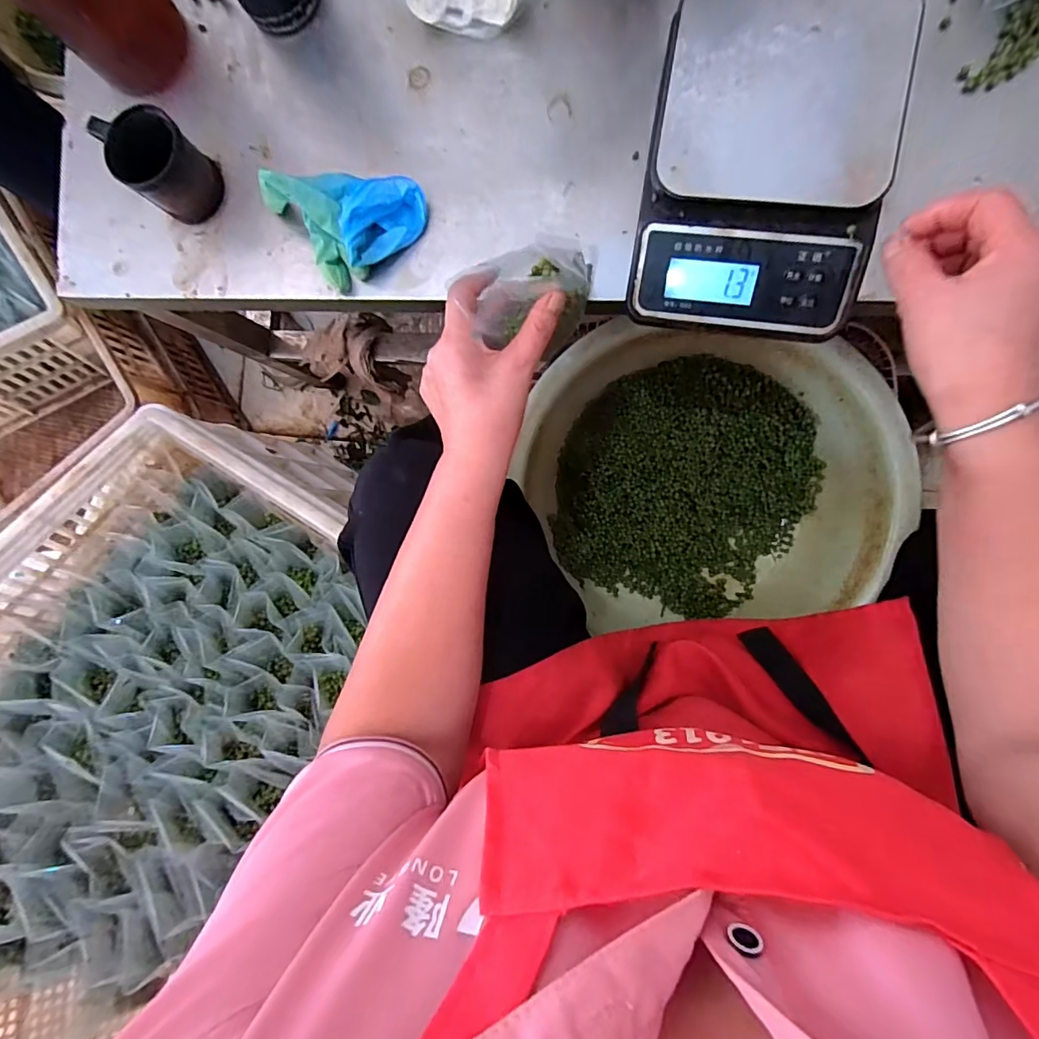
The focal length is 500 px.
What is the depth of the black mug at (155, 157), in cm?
41.1
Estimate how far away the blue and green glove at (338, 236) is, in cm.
39.3
